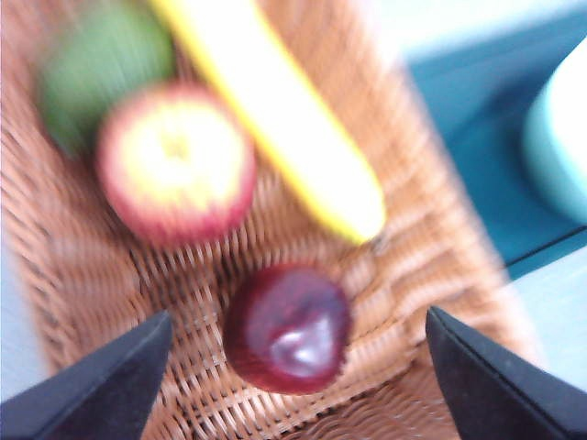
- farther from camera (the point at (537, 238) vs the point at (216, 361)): The point at (537, 238)
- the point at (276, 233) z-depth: 25cm
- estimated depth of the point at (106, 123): 21cm
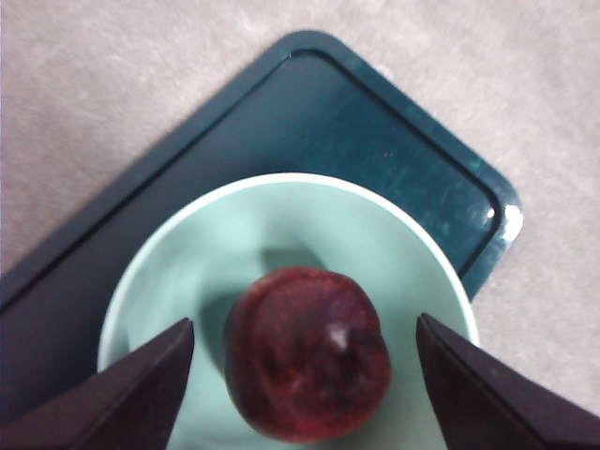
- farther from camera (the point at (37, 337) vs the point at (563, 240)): The point at (563, 240)
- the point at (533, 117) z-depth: 25cm
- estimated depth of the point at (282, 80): 23cm
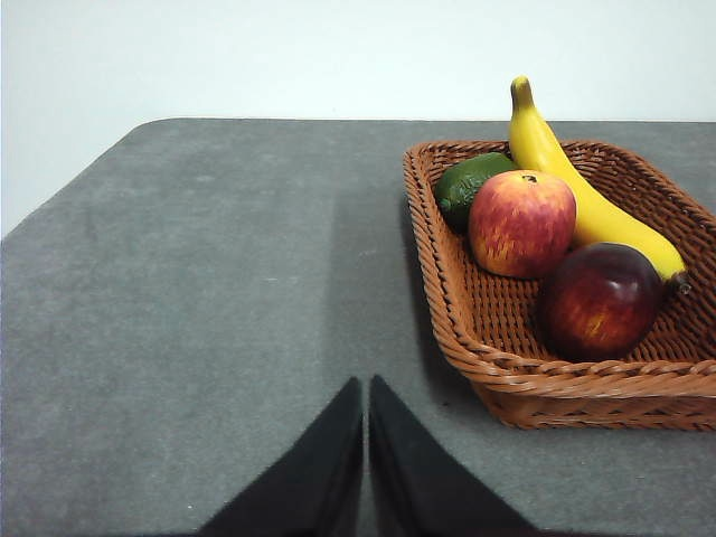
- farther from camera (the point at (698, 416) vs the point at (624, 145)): The point at (624, 145)
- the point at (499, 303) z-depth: 33cm
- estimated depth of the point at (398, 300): 35cm
